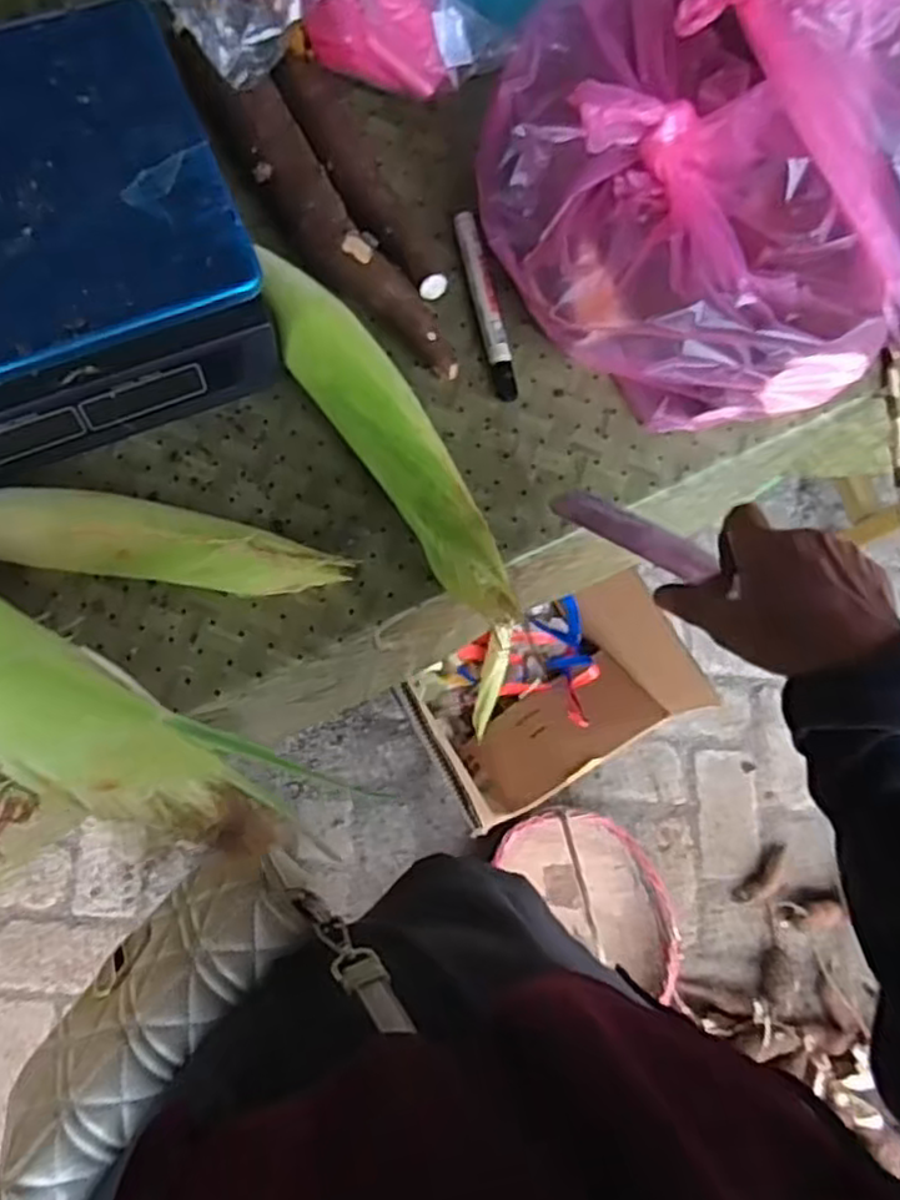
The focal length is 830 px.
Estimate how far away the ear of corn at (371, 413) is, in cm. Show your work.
Opposite edges: (257, 249), (518, 616)
Physical span ~ 28.9 cm
Span in the image = sqrt((518 - 257)**2 + (616 - 249)**2) = 450 px
Depth = focal length * physical span / span in the image = 830 * 28.9 / 450 = 53.3 cm
